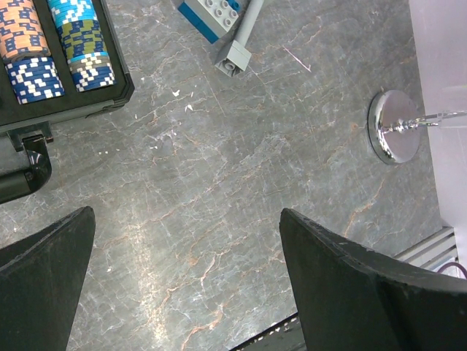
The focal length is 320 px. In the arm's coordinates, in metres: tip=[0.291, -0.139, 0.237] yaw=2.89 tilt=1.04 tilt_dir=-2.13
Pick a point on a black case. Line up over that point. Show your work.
Black case: pixel (1, 117)
Where the gripper would land: (97, 208)
Offset right in the image ≈ -0.091 m
Offset up in the image ≈ 0.079 m
Image right, in the arm's axes = (cos(yaw), sin(yaw)) = (cos(2.89), sin(2.89)) = (-0.969, 0.249)
Image up, in the arm's axes = (-sin(yaw), cos(yaw)) = (-0.249, -0.969)
Move = offset right · image right + offset up · image up = -0.091 · (-0.969, 0.249) + 0.079 · (-0.249, -0.969) = (0.069, -0.099) m
New position = tip + move = (0.291, -0.139) + (0.069, -0.099) = (0.360, -0.238) m
Distance to move = √(0.069² + (-0.099)²) = 0.121 m
Lined up before the move (within 0.02 m)? 0.121 ≥ 0.02, so no
